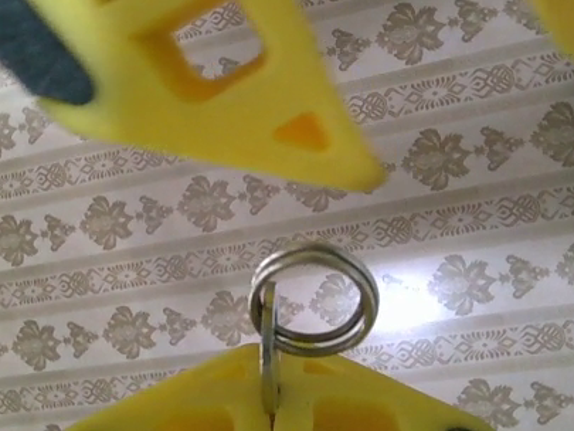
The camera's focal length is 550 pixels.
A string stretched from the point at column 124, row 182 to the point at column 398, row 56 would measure 0.360 meters.
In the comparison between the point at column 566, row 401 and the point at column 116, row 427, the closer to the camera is the point at column 116, row 427.
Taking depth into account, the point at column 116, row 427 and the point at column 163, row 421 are 0.007 meters apart.
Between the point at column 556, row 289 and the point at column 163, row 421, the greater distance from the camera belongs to the point at column 556, row 289.
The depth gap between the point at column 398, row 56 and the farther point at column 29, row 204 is 0.101 meters.
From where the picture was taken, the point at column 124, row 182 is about 0.676 meters away.
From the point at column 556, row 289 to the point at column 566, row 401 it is 0.123 meters.
